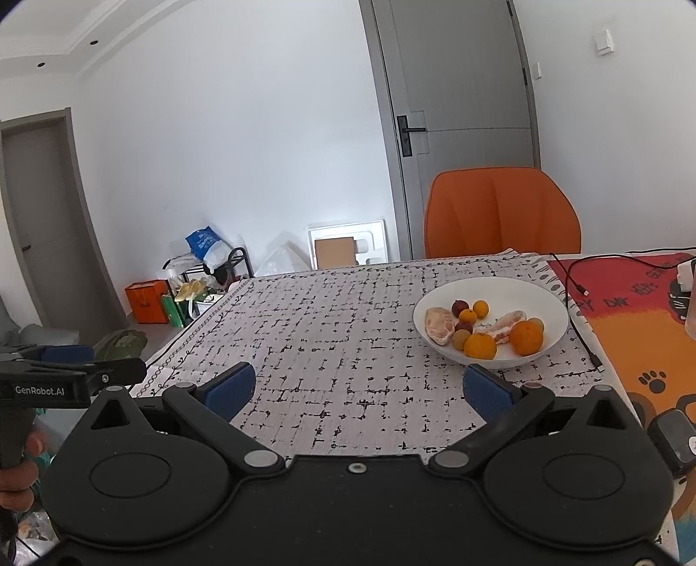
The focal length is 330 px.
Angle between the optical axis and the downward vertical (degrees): 67 deg
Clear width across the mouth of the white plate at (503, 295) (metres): 0.19 m
